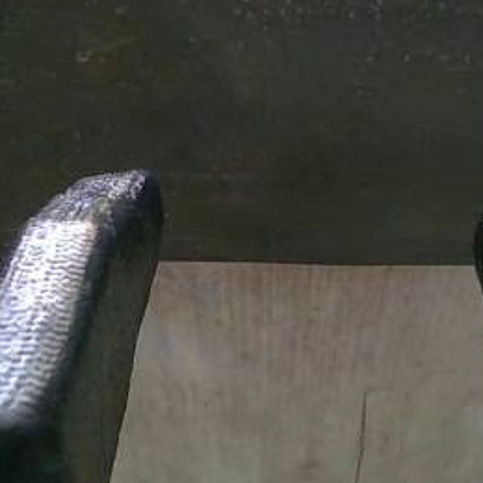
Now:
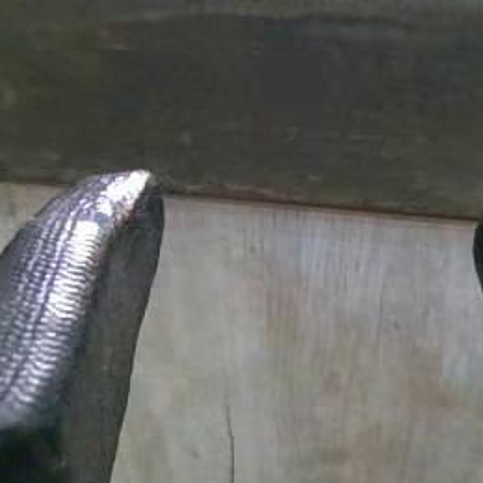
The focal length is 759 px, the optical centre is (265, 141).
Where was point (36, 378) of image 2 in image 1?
on the gripper
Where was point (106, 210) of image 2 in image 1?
on the gripper
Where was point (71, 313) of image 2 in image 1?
on the gripper
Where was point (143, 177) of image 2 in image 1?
on the gripper
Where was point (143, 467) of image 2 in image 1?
out of view
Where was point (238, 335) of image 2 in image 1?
out of view
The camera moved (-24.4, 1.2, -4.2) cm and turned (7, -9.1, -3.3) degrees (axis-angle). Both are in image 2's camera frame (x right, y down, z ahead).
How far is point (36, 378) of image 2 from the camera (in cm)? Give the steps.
In image 1: it moves with the camera, so can't triangulate
Depth ≈ 6.1 cm
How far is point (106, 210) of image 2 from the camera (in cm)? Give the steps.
In image 1: it moves with the camera, so can't triangulate
Depth ≈ 8.4 cm
